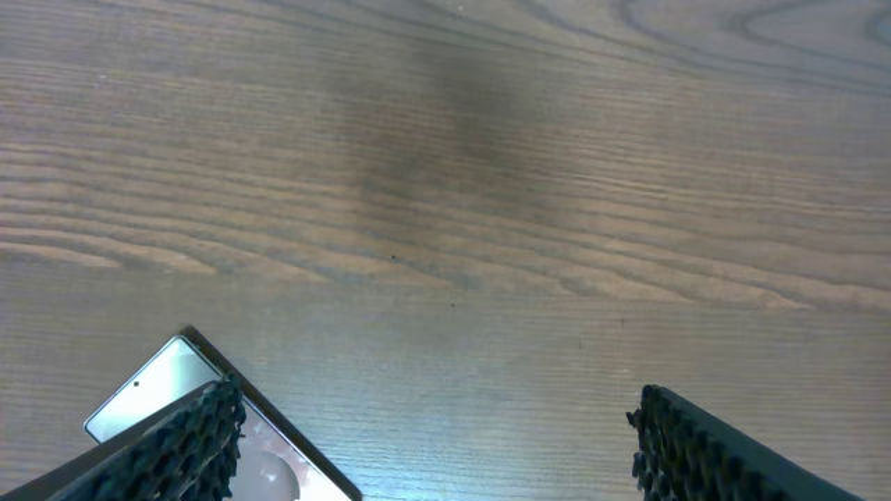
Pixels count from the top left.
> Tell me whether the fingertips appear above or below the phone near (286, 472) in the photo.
above
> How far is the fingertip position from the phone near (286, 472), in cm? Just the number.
23.2
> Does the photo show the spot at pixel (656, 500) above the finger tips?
no
